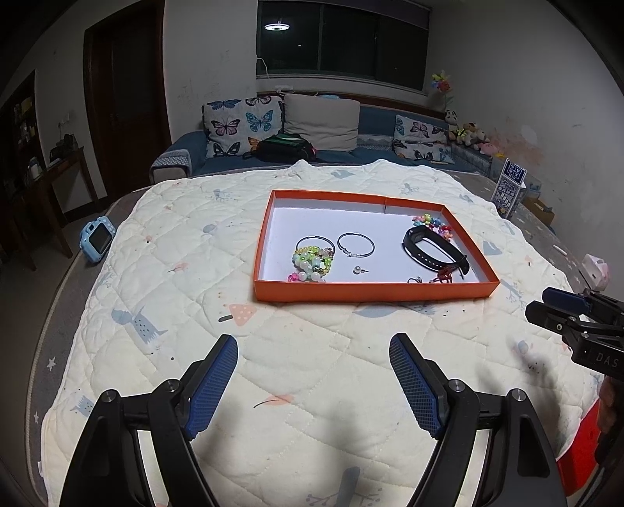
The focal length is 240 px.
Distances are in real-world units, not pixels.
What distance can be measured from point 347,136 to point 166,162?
1.363 m

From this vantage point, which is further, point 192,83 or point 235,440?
point 192,83

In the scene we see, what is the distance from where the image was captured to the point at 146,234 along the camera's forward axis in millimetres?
322

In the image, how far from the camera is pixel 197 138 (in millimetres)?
1388

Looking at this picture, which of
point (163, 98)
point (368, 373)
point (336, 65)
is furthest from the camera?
point (336, 65)

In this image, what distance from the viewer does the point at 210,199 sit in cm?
39.4

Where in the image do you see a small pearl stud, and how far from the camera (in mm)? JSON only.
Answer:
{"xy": [358, 269], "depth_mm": 280}

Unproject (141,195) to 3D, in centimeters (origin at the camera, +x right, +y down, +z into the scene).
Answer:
(-40.0, -17.5, 43.8)

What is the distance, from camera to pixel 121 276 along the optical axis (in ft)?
0.834

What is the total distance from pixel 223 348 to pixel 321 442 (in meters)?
0.116

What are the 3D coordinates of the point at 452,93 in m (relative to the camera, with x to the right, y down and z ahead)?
(1.551, -1.959, 1.746)

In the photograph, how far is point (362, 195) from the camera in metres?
0.364

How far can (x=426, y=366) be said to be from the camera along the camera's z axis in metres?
0.083

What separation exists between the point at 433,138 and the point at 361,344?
2.342 metres

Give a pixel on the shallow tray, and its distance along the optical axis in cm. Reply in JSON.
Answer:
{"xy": [374, 290], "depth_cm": 23.1}

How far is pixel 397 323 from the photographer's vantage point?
0.749 feet

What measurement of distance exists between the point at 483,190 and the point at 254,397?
0.772 metres

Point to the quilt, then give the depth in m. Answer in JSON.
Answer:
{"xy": [195, 272], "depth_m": 0.266}

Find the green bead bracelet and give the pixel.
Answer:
(312,261)

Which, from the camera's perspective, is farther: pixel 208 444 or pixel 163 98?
pixel 163 98

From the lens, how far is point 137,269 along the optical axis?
0.265 metres
